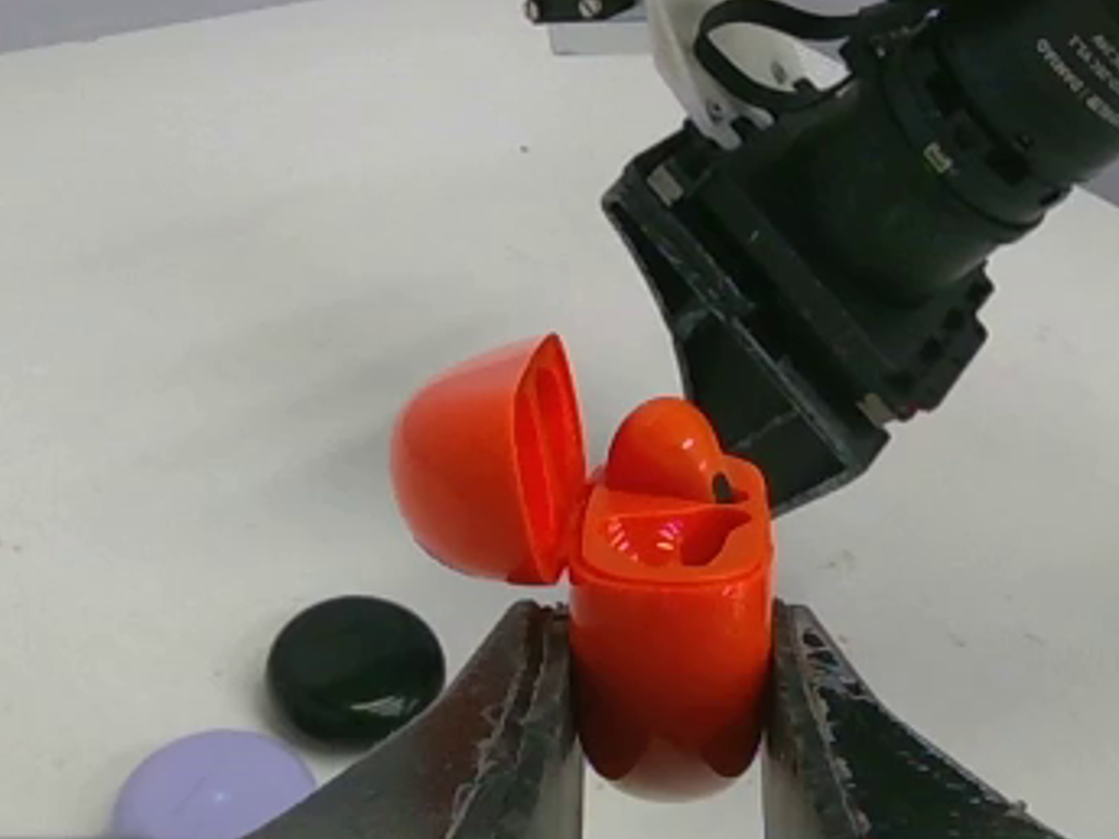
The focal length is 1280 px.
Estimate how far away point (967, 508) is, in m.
0.495
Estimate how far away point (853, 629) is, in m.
0.430
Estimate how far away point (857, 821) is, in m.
0.083
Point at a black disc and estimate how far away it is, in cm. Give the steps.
Location: (352, 661)
Edge pixels: (280, 710), (428, 628)
Size in pixels = sqrt((428 - 280)^2 + (710 - 628)^2) = 169 px
Real size: about 4.6 cm
Distance = focal length * real size / size in pixels = 1280 * 4.6 / 169 = 34.8 cm
